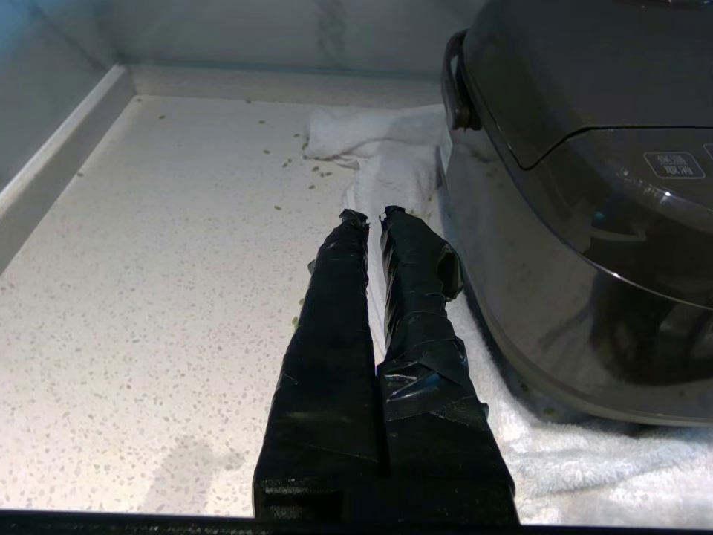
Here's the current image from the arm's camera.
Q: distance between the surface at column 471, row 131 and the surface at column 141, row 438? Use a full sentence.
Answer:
Going straight from the surface at column 471, row 131 to the surface at column 141, row 438 covers 30.8 cm.
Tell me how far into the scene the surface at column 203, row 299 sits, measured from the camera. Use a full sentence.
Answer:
The distance from the camera to the surface at column 203, row 299 is 39.2 cm.
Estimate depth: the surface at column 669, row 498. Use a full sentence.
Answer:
Relative to the camera, the surface at column 669, row 498 sits at a depth of 30.9 cm.
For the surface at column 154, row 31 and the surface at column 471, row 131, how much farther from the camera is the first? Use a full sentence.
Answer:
The depth of the surface at column 154, row 31 exceeds that of the surface at column 471, row 131 by 25.8 cm.
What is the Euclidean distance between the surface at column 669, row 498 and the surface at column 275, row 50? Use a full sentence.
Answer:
The distance of the surface at column 669, row 498 from the surface at column 275, row 50 is about 61.1 cm.
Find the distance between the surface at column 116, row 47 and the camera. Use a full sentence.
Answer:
From the viewpoint of this photo, the surface at column 116, row 47 is 60.8 cm away.
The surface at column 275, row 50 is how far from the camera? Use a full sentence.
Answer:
By my estimate, the surface at column 275, row 50 is 63.1 cm from the camera.
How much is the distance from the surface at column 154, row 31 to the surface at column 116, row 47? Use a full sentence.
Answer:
The real-world distance between the surface at column 154, row 31 and the surface at column 116, row 47 is approximately 5.5 cm.
